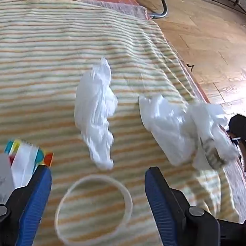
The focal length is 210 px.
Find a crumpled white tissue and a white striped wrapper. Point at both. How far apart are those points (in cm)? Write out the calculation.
Crumpled white tissue: at (96, 114), depth ≈ 17.2 cm
White striped wrapper: at (25, 161), depth ≈ 15.6 cm
Offset in the image plane ≈ 6.7 cm
Depth offset = 17.2 - 15.6 = 1.6 cm
Total distance = √(offset in the image plane² + depth offset²) = √(6.7² + 1.6²) = 6.9 cm
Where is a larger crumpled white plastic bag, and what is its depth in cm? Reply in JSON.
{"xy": [184, 133], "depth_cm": 19.6}
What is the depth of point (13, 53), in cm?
22.7
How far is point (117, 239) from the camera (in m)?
0.16
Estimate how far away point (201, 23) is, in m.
1.21
